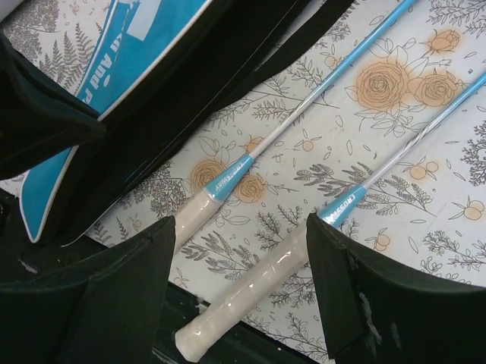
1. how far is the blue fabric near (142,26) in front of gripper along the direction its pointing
Looks like 17 cm.
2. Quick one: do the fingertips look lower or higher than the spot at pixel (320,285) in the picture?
The fingertips are higher in the picture.
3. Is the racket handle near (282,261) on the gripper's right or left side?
Hmm, right.
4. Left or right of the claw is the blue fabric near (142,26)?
From what I can see, left.
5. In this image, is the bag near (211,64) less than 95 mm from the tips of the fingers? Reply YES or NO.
NO.
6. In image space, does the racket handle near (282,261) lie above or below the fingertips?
In the picture, the racket handle near (282,261) is below the fingertips.
